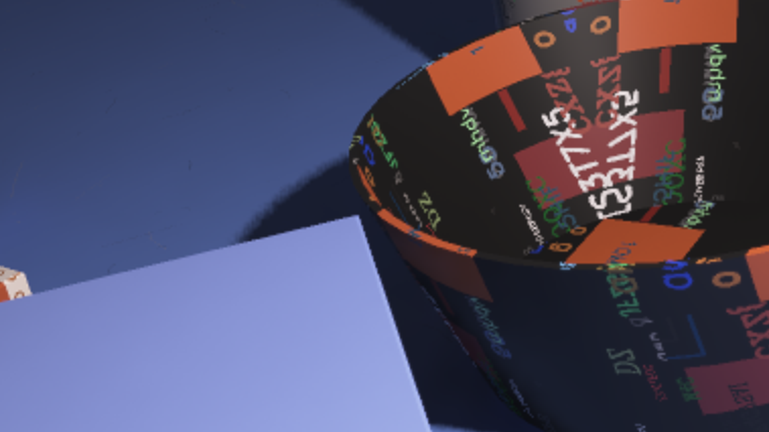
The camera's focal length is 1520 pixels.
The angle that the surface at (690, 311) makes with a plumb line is 19 deg.
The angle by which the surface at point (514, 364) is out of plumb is 20 deg.
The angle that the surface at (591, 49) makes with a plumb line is 19 deg.
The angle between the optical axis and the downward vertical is 63 deg.
